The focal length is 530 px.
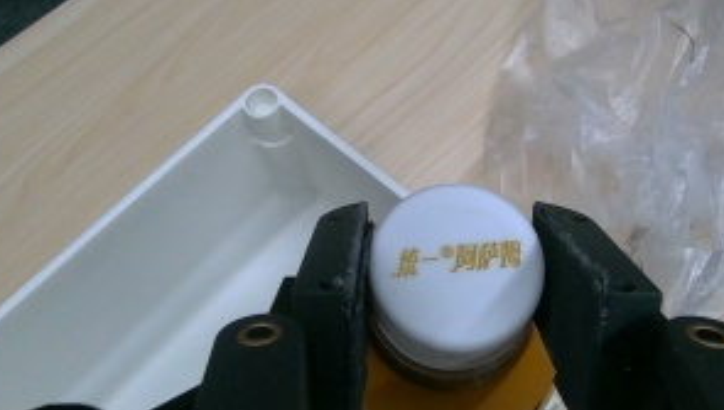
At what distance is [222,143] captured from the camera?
26.8cm

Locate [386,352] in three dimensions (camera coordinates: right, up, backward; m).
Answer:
(0.004, -0.025, -0.091)

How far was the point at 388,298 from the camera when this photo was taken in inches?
3.31

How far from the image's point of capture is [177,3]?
1.318ft

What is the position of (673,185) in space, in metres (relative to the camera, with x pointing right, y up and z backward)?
(0.143, 0.009, -0.233)

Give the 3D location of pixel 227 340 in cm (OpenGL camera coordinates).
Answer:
(-1.7, -1.7, -7.0)

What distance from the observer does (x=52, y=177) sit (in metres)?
0.353

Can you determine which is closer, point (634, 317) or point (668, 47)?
point (634, 317)

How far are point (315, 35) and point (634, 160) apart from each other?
9.10 inches

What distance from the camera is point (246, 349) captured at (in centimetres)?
6.7

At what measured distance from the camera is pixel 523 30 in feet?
1.173

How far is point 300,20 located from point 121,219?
20.3 cm

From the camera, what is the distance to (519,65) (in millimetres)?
343

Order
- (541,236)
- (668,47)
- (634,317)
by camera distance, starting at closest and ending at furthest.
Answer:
1. (634,317)
2. (541,236)
3. (668,47)

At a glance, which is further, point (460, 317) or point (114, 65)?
point (114, 65)

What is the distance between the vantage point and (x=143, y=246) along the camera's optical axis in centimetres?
27.0

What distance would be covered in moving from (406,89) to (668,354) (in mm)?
303

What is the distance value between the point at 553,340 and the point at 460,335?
19mm

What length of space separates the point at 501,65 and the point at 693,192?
0.520 ft

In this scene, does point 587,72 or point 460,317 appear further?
point 587,72

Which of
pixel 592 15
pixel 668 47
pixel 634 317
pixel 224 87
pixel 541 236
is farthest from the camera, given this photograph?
pixel 224 87

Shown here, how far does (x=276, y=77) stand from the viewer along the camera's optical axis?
0.366 m

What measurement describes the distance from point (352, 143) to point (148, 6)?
194 mm
